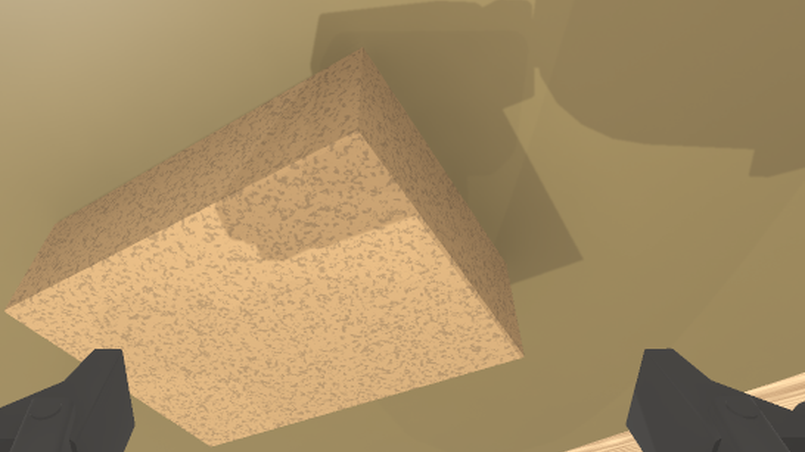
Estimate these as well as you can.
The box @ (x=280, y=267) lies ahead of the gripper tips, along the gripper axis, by 3.8 cm.
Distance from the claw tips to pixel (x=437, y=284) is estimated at 4.1 cm.
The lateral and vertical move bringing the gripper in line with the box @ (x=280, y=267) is 2.2 cm to the left and 0.7 cm up.
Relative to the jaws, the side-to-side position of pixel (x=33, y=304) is 9.2 cm to the left.
